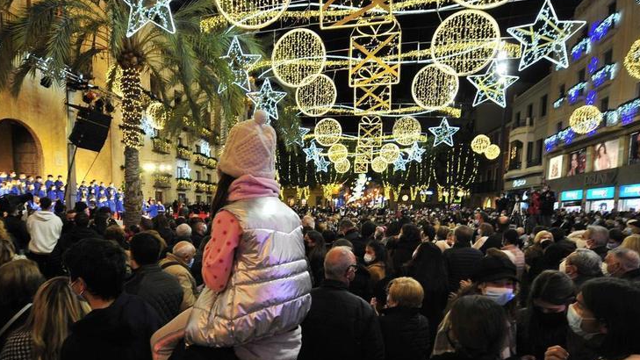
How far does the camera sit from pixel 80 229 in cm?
599

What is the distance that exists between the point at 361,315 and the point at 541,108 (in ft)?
116

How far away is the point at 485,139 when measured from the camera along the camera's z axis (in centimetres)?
2354

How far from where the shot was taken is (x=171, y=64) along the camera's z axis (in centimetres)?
1241

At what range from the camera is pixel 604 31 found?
22.5 metres

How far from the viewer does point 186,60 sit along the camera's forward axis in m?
9.30

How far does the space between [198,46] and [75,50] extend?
371cm

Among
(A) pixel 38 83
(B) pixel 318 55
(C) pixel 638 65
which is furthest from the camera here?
(A) pixel 38 83

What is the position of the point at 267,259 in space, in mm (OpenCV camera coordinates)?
(-257, 386, 1842)

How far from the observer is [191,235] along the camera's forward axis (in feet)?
22.5

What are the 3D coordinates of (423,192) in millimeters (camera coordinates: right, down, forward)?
(11546, 1417, 42734)

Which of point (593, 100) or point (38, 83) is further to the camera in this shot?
point (593, 100)

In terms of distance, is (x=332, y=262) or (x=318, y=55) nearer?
(x=332, y=262)

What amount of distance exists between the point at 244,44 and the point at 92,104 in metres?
5.70

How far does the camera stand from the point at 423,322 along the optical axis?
3176mm

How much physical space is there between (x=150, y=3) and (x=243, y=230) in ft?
25.7

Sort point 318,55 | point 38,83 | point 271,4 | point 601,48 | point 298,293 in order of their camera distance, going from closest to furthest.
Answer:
point 298,293, point 271,4, point 318,55, point 38,83, point 601,48

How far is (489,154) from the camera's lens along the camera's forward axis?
24343 mm

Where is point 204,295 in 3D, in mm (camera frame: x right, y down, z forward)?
(-583, 579, 1899)

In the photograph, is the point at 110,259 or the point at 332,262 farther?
the point at 332,262

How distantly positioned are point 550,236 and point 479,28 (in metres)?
4.53

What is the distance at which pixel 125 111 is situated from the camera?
400 inches

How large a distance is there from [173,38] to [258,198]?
8.58 m
